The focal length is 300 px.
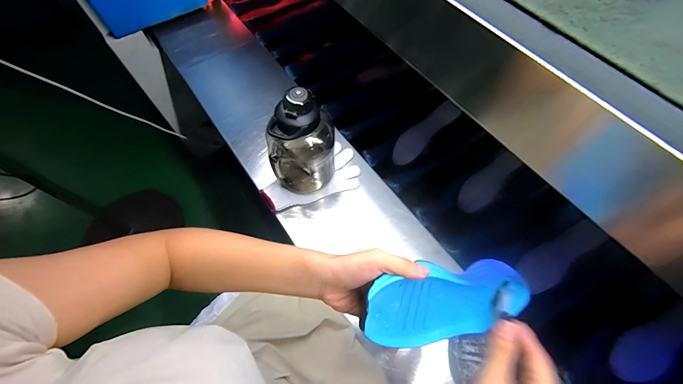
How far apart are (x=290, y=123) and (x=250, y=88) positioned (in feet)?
1.230

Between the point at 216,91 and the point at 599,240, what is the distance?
89.8cm

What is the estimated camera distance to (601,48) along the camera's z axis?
0.270m

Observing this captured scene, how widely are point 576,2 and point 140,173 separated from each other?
5.314ft

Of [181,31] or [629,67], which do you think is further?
[181,31]

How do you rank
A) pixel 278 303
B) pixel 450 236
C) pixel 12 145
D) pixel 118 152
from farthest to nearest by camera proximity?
pixel 118 152, pixel 12 145, pixel 450 236, pixel 278 303

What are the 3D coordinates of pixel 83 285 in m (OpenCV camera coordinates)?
(-0.198, 0.072, 0.234)

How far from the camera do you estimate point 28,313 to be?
180mm

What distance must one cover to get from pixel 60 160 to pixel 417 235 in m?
1.434

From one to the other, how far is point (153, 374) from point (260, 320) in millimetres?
334

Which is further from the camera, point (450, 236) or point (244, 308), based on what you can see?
point (450, 236)

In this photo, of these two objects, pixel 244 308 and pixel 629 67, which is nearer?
pixel 629 67

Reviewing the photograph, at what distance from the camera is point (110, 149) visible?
1308 mm

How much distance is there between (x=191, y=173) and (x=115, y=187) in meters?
0.319

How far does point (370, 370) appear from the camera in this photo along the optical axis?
0.507 metres

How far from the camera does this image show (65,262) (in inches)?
9.41

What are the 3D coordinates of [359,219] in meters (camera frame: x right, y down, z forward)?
(0.037, 0.058, 0.647)

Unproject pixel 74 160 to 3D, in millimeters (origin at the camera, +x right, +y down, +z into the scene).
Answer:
(-1097, -129, 1253)

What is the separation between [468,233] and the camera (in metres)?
0.655

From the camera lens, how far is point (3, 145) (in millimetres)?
1088

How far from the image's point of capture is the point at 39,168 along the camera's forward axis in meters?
1.185

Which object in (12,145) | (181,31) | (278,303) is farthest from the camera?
(12,145)

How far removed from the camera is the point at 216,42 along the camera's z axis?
85.8cm
